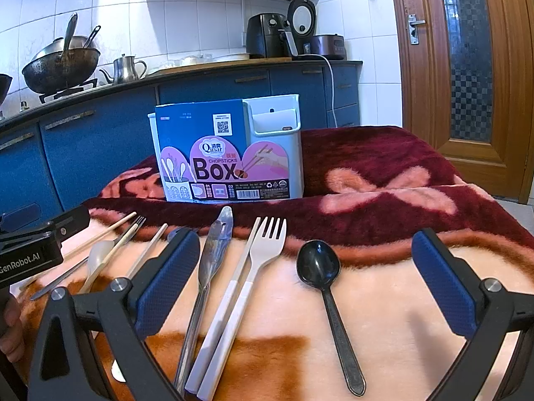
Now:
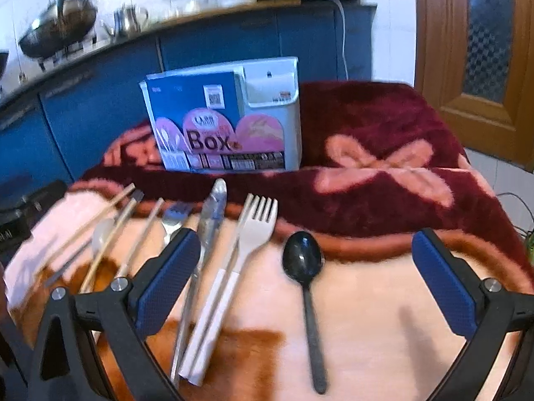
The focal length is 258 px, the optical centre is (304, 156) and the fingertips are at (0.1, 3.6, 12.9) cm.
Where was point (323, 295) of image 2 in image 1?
[344, 297]
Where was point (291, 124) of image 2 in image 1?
[295, 154]
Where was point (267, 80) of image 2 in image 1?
[270, 115]
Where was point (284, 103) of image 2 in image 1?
[289, 131]
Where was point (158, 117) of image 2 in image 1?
[164, 146]
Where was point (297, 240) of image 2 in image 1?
[311, 247]
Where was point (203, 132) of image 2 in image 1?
[209, 160]
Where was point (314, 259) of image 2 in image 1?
[331, 263]
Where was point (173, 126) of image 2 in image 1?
[179, 154]
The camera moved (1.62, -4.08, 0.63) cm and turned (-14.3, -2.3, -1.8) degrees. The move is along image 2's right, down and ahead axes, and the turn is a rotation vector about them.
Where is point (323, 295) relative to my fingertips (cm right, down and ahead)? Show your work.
In image 1: (344, 297)
Lens distortion: large, but it has little effect on this depth
Corrected for the turn = (344, 297) rotated by (14.3, 2.3, 1.8) degrees = (347, 224)
Parallax in y = 224 - 295 = -71 px
Pixels from centre = 224 - 156 = 68 px
Depth = (focal length · move down - pixels from centre · move ahead) / parallax = (258 · (-4.08) - 68 · 0.63) / (-71) = (-1052.64 - 42.84) / (-71) = -1095.48 / (-71) = 15.4 cm
Right of the camera ≈ 1.2 cm
Down from the camera ≈ 9.2 cm
Offset = (right, down, depth) - fingertips = (1.2, 9.2, 15.4) - (0.1, 3.6, 12.9) = (1.1, 5.6, 2.5) cm
Between the fingers? no
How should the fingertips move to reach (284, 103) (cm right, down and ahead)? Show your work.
In image 1: (289, 131)
Lens distortion: small
Corrected for the turn = (289, 131) rotated by (14.3, 2.3, 1.8) degrees = (301, 63)
Parallax in y = 63 - 103 = -40 px
Pixels from centre = 63 - 156 = -93 px
Depth = (focal length · move down - pixels from centre · move ahead) / parallax = (258 · (-4.08) - (-93) · 0.63) / (-40) = (-1052.64 - (-58.59)) / (-40) = -994.05 / (-40) = 24.9 cm
Right of the camera = (x - centre x) · depth / focal length = (284 - 304) · 24.9 / 258 = -1.9 cm
Down from the camera = (y - centre y) · depth / focal length = (103 - 156) · 24.9 / 258 = -5.1 cm
Offset = (right, down, depth) - fingertips = (-1.9, -5.1, 24.9) - (0.1, 3.6, 12.9) = (-2.0, -8.7, 12.0) cm
Between the fingers? no
